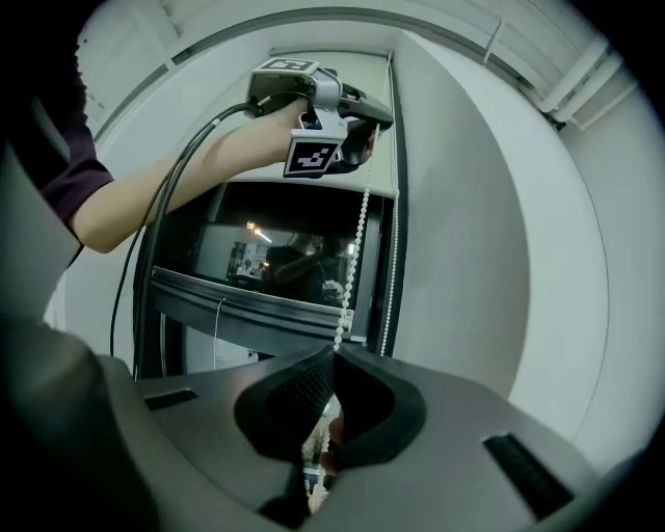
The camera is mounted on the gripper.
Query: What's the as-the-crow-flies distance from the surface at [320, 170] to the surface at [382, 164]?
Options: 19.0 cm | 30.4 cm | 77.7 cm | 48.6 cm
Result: 30.4 cm
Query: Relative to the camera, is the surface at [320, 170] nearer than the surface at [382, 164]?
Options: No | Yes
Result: Yes
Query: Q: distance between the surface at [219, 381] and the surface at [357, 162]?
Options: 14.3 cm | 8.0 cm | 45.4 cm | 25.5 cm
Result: 25.5 cm
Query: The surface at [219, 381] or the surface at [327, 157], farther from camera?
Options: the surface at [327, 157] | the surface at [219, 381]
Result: the surface at [327, 157]
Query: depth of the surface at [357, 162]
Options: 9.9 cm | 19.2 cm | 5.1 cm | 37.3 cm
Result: 19.2 cm
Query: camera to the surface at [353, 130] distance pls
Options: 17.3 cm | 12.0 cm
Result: 17.3 cm
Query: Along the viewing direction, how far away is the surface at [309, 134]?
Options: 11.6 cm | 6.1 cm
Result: 11.6 cm
